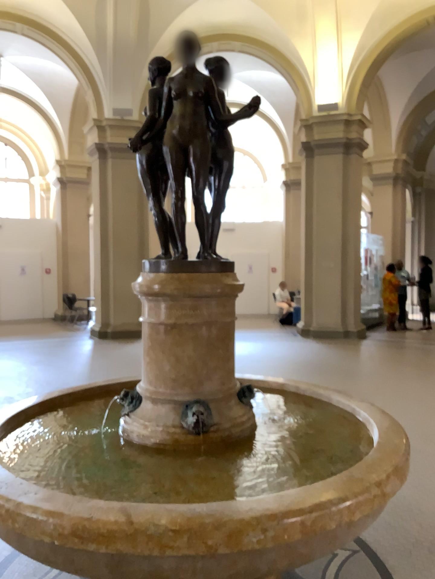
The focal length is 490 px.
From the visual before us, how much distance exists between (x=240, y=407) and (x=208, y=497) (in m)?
0.45

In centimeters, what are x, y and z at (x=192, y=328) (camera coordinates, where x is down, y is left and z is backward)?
(18, 11, -213)

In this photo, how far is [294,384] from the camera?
9.86 ft

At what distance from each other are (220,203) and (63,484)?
4.55ft

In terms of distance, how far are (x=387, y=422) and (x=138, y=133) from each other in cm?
171

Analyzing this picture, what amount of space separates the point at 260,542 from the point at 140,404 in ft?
3.15

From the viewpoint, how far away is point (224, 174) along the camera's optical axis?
7.68 ft

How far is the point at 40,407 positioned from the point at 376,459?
1.72 meters

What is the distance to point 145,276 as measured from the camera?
2148 mm

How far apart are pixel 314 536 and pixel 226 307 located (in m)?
0.99

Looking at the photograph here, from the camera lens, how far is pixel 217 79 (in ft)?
7.75

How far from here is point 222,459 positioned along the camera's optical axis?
218 centimetres

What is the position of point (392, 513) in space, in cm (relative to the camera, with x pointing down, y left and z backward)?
(138, -106, -296)

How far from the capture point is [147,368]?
219 cm

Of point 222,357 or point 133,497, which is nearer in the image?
point 133,497

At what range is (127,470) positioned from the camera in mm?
2080

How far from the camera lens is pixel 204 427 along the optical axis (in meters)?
2.09

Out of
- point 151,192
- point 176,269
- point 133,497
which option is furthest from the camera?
point 151,192

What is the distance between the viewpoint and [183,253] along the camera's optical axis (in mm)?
2242

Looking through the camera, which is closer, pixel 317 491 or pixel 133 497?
pixel 317 491

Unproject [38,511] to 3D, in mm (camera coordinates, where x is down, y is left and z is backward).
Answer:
(671, 540, -1459)

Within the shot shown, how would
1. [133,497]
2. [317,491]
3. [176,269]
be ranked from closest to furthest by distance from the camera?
1. [317,491]
2. [133,497]
3. [176,269]

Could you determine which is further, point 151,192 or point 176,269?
point 151,192
